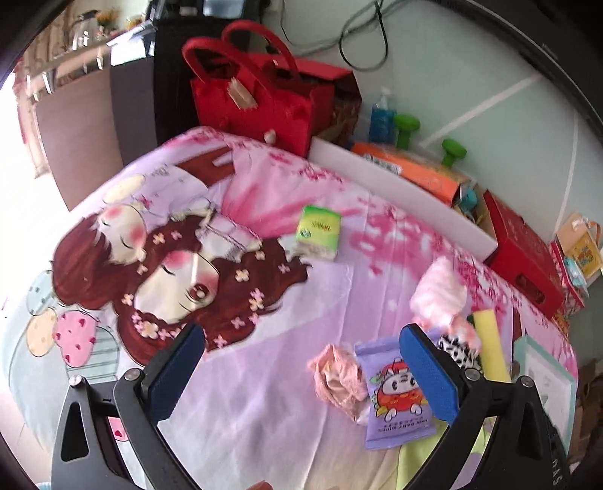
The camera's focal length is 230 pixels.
From the viewpoint of this photo, the printed bedsheet at 264,286 is 22.3 cm away.
The depth of the pink-white fluffy cloth at 439,290 is 18.9 cm.
Comparing the surface at 487,243 with the crumpled pink cloth at 338,380, the object at greater depth is the surface at 487,243.
From the lens, the surface at 106,266 is about 18.7 cm away.
